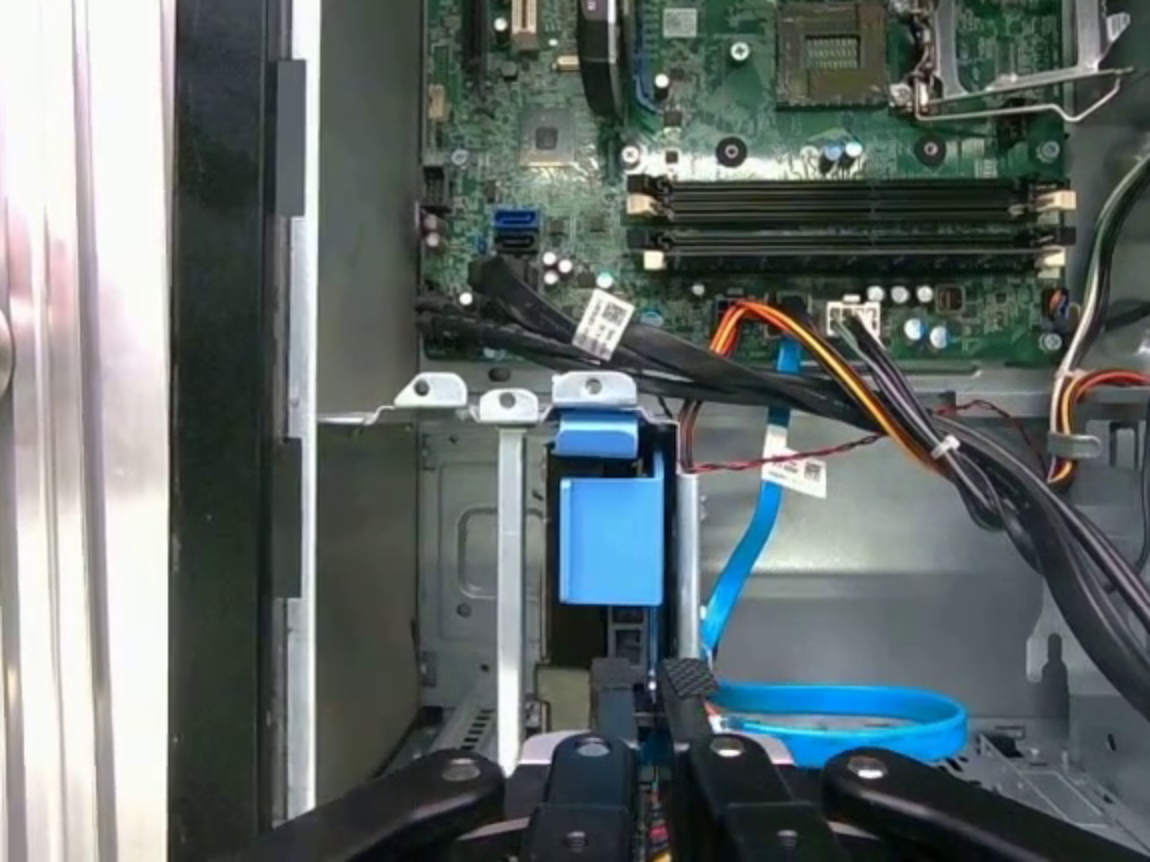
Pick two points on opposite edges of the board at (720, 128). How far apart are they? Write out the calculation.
True size ≈ 24.5 cm
Edge pixels: (424, 121), (1064, 137)
Apparent size = √((1064 - 424)² + (137 - 121)²) = 640 px
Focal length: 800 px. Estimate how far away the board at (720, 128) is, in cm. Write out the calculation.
Depth = focal length · true size / apparent size = 800 · 24.5 / 640 = 30.6 cm
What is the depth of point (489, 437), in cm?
32.4
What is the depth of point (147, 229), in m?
0.341
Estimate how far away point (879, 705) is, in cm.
18.9
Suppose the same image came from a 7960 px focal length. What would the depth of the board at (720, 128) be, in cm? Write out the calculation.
Depth = focal length · true size / apparent size = 7960 · 24.5 / 640 = 304.7 cm
